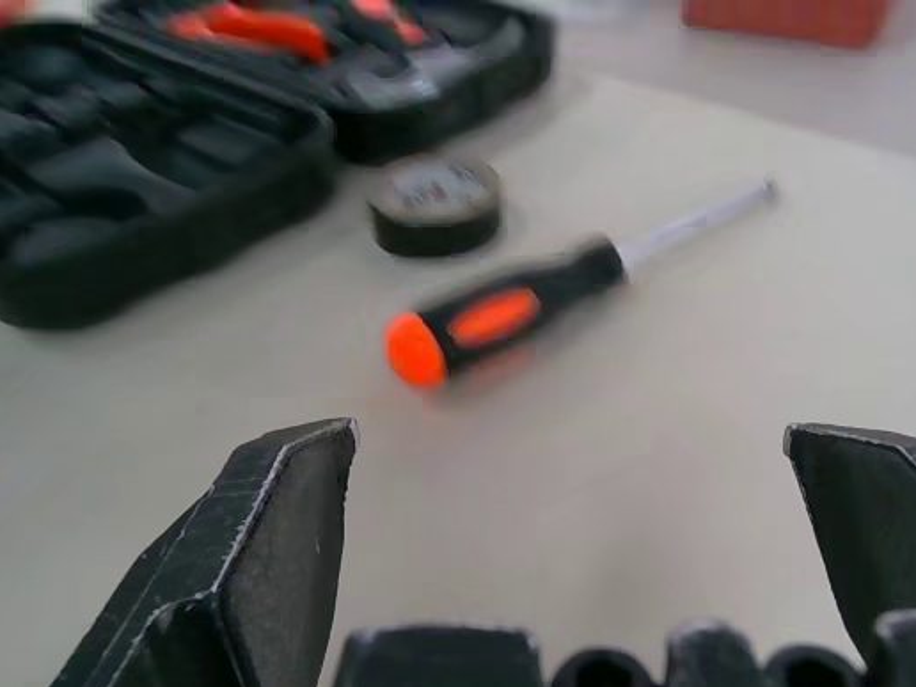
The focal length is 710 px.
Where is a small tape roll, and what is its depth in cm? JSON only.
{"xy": [435, 205], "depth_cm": 26.9}
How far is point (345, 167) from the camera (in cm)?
30.9
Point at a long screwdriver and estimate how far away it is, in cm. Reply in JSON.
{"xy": [435, 341], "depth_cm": 19.5}
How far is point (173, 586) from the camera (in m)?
0.059
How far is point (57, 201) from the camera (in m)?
0.253
